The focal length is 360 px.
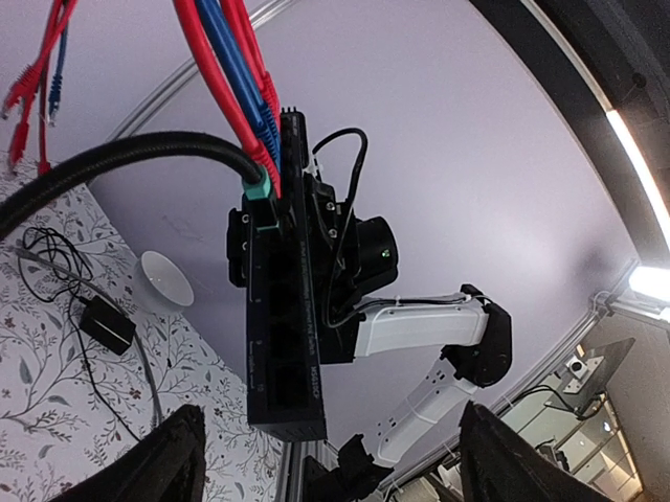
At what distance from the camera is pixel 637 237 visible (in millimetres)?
2078

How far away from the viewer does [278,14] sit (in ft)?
2.202

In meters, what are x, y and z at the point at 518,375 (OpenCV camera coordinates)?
(0.450, 0.314, 0.741)

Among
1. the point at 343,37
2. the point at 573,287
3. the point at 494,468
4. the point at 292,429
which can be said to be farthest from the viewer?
the point at 573,287

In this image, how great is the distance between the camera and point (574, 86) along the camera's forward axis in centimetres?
186.8

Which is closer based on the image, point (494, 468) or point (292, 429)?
point (494, 468)

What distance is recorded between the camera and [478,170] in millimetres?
708

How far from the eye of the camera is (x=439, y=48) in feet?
2.256

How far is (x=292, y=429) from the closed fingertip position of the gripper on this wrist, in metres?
0.019

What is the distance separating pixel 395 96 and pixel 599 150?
2.213 metres

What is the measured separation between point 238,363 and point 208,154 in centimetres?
69.9

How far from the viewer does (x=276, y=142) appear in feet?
0.488

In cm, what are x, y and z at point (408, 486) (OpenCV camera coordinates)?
(19.7, 61.9, 75.7)

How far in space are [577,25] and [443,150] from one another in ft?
7.051

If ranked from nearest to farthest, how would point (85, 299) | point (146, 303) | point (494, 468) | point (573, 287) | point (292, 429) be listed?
point (494, 468), point (292, 429), point (85, 299), point (146, 303), point (573, 287)

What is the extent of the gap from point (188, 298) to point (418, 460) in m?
0.657

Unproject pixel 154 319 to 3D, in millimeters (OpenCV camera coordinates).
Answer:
(-300, 125, 544)

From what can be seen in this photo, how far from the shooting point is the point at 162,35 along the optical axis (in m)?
0.518

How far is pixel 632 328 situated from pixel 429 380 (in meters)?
0.551

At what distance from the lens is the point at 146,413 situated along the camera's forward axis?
0.370 metres

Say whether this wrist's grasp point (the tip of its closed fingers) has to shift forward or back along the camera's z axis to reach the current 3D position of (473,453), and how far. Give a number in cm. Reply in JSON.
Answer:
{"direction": "back", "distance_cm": 2.7}

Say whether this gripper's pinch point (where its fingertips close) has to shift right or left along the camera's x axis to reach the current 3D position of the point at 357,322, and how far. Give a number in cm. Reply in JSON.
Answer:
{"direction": "right", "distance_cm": 2.6}

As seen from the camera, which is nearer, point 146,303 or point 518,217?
point 146,303

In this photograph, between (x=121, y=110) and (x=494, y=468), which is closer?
(x=494, y=468)

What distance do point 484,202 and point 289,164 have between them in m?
0.650

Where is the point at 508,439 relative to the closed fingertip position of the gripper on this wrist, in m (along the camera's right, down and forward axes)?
(0.039, -0.008, -0.029)

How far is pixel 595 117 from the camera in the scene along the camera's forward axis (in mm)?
1894
